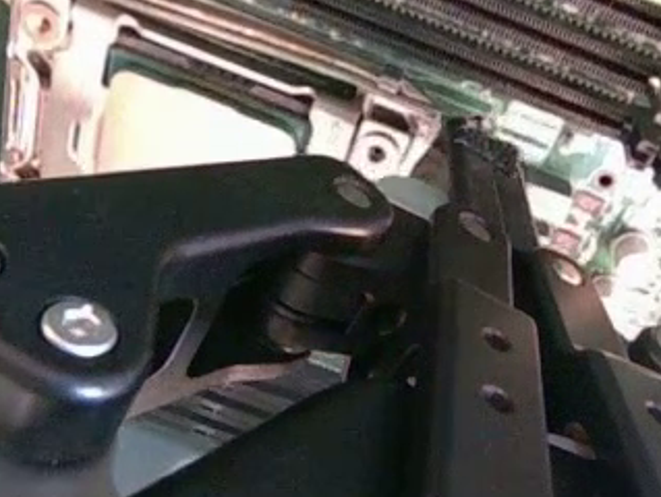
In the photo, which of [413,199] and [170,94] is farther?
[170,94]

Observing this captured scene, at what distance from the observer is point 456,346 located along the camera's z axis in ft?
0.287

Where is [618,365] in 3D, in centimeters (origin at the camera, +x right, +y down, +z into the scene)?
(3.5, 1.4, 9.7)

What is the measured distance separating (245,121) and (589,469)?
3.95 inches

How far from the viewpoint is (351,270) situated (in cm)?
11.3

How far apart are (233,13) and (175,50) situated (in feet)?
0.044

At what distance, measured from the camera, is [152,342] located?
3.16 inches

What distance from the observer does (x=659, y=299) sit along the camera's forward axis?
174 millimetres

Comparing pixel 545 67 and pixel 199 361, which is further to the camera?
pixel 545 67

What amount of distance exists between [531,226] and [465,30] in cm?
4.1

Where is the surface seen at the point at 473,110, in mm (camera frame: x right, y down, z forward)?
(28, -27, 158)

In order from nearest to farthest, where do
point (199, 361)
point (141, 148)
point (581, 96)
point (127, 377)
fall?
point (127, 377) < point (199, 361) < point (581, 96) < point (141, 148)

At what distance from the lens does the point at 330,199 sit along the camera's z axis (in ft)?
0.372

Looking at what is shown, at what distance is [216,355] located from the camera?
0.375 feet

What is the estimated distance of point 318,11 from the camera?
14.9cm

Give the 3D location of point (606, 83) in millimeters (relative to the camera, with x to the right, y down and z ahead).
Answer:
(51, -31, 147)

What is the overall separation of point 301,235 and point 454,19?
62mm

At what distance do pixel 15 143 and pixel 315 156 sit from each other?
0.282 ft

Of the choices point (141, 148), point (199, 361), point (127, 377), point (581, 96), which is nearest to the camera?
point (127, 377)

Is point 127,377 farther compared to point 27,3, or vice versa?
point 27,3

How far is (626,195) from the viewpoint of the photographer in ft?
0.530

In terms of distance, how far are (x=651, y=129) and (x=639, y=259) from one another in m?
0.029

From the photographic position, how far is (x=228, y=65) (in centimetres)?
15.7
